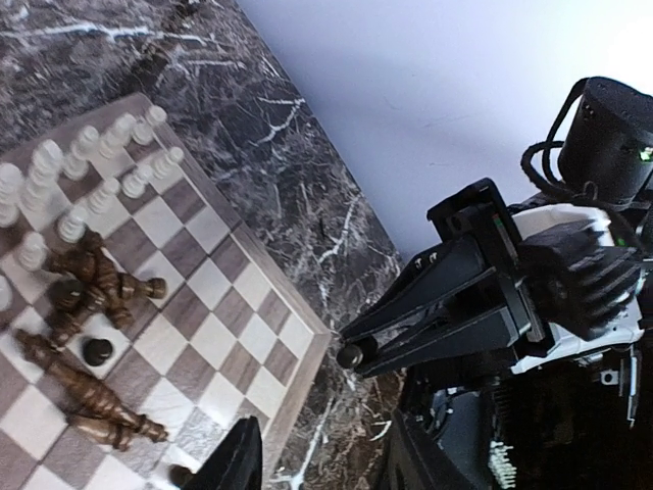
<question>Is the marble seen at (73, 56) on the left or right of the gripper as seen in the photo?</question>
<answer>Left</answer>
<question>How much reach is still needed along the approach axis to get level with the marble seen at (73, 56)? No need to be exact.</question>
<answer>21 cm</answer>
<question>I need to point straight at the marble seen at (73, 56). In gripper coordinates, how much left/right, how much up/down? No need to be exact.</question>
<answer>22 cm left / 15 cm up</answer>
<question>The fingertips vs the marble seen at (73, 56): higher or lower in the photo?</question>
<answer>Lower</answer>
